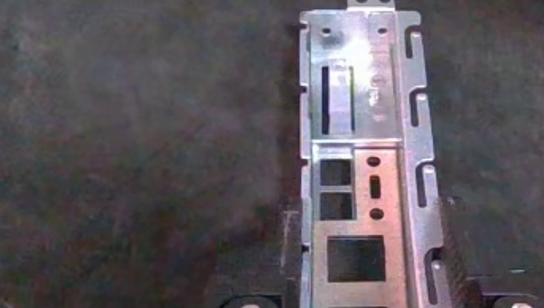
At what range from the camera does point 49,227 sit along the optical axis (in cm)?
16.0

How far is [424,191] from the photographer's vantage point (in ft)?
0.56

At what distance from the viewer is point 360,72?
0.20 m

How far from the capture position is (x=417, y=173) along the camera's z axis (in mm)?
172

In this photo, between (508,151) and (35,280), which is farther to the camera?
(508,151)

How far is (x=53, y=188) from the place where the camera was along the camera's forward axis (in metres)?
0.16

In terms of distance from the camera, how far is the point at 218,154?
183 millimetres

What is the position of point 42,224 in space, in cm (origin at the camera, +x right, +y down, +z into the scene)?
(-5.1, 1.6, 16.0)

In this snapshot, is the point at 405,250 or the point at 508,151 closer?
the point at 405,250

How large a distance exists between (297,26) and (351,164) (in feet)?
0.16

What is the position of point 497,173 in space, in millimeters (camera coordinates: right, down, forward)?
(74, 6, 221)

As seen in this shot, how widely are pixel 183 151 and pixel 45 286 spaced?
4.7 centimetres

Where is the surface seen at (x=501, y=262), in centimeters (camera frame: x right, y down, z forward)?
(4.6, 2.1, 13.2)

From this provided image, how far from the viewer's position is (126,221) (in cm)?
16.8

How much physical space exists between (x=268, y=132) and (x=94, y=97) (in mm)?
46

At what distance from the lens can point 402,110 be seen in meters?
0.18

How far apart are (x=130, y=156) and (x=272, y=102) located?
43 mm

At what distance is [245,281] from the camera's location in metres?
0.13

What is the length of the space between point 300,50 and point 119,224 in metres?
0.07

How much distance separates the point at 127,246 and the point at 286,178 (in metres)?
0.05
